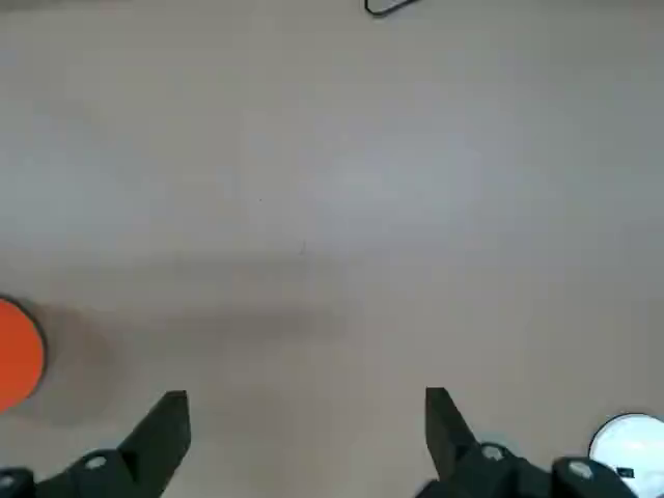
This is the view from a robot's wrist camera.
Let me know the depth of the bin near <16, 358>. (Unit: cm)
~56.7 centimetres

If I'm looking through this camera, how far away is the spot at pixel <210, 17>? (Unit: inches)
~22.6 inches

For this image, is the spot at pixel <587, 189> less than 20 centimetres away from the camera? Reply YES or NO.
NO

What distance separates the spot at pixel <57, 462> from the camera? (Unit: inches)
~25.5 inches

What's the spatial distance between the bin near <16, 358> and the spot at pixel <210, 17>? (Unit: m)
~0.561 metres

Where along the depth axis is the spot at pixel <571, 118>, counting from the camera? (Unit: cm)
~57.8 centimetres

